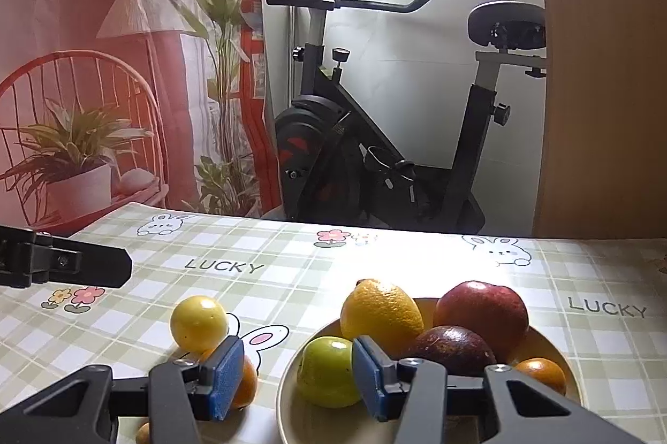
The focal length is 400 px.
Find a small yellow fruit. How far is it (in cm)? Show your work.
Location: (198, 321)
Opposite edges: (179, 347), (218, 301)
Size in the image = √((218 - 179)² + (347 - 301)²) = 60 px
True size ≈ 4.8 cm
Distance = focal length × true size / size in the image = 400 × 4.8 / 60 = 32.0 cm
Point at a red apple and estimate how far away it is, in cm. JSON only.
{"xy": [483, 317], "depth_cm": 23.3}
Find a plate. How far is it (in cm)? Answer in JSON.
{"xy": [298, 421], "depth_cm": 22.8}
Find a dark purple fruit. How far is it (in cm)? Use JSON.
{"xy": [452, 345], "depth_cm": 19.9}
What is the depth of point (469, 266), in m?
0.389
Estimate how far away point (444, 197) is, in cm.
101.5
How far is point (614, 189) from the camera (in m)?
0.426
